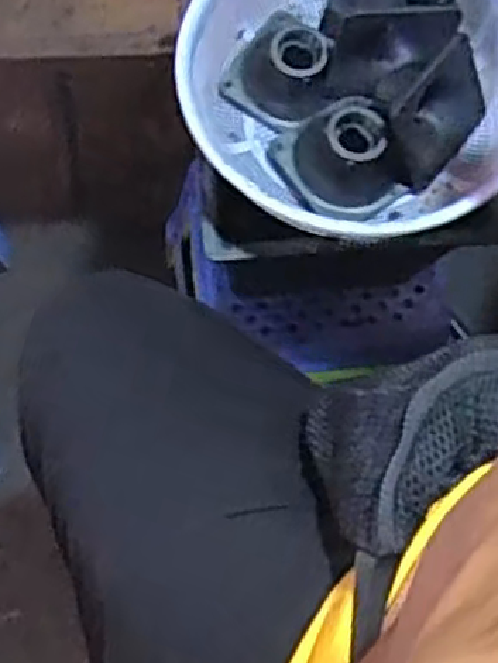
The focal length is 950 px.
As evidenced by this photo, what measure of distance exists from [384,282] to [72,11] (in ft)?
1.286

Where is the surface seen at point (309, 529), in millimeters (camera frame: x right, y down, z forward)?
(29, 93, 475)

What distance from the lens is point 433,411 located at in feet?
1.403

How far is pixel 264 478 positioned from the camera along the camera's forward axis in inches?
19.47

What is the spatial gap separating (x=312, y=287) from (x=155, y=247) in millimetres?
423

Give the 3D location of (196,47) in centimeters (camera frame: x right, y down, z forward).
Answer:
(-4.0, -21.6, 70.4)

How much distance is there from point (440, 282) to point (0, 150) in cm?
68.5

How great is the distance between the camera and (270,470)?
49.5 cm

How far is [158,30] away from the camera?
838 mm

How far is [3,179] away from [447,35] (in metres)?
0.815

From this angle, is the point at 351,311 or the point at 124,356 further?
the point at 351,311

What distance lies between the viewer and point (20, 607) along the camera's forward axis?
110.6cm

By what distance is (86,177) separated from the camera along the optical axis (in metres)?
1.251

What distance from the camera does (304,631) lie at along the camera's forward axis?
1.476ft

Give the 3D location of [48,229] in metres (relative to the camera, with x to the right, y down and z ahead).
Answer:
(-0.263, -0.134, 1.233)

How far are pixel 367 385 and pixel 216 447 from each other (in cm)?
9.3

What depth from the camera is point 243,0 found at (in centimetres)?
72.6

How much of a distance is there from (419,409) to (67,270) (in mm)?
882

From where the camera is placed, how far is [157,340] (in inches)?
21.72
